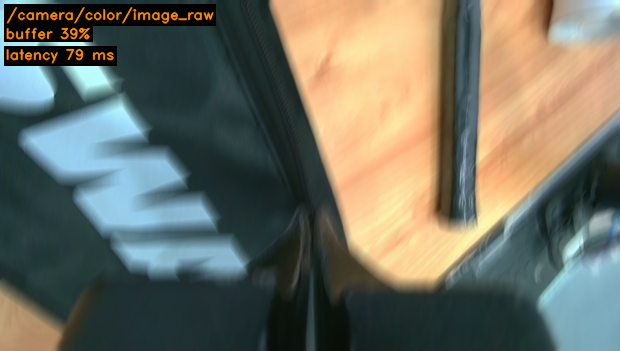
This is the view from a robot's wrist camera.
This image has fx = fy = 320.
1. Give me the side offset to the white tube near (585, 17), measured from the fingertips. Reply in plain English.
It's 22.5 cm right.
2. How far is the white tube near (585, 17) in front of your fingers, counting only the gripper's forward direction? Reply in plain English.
About 18.8 cm.
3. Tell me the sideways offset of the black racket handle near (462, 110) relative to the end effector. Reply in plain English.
Estimate: 10.9 cm right.
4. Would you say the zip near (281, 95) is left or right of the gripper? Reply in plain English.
Left!
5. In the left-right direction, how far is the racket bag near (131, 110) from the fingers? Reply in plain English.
Best guess: 9.0 cm left.
